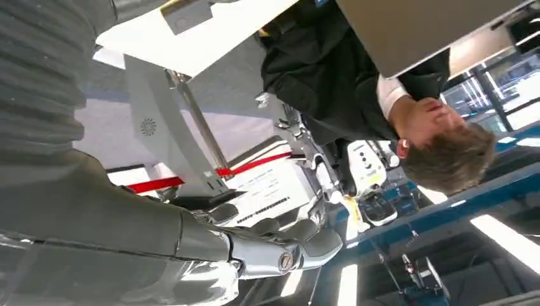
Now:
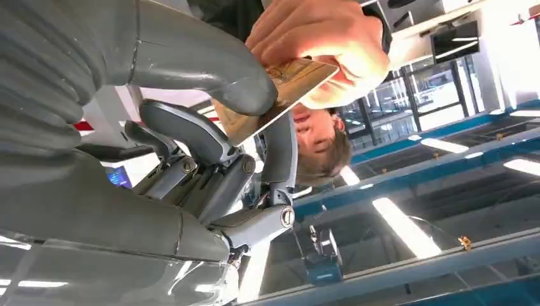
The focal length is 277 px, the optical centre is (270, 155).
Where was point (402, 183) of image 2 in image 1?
[503, 196]
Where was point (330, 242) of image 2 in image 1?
[430, 272]
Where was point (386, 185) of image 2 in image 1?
[482, 199]
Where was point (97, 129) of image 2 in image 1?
[188, 182]
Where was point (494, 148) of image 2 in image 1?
out of view
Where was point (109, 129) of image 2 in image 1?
[198, 180]
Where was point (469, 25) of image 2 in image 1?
out of view
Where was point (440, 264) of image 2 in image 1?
out of view
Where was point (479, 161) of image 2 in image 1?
out of view
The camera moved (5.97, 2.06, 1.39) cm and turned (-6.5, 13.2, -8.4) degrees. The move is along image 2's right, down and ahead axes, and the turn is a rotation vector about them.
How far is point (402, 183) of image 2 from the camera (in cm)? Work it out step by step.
Match in image 1: (503, 196)
Lens distortion: small
With the camera's turn undone = (503, 196) rotated by (6.5, -13.2, 8.4) degrees = (403, 185)
Parallax in y = 185 - 183 = 2 px, too small to triangulate
Depth ≈ 405.6 cm
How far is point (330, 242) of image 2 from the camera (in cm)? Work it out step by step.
Match in image 1: (430, 272)
Lens distortion: small
With the camera's turn undone = (430, 272) rotated by (6.5, -13.2, 8.4) degrees = (336, 243)
Parallax in x = 336 - 330 = 6 px, too small to triangulate
Depth ≈ 215.4 cm
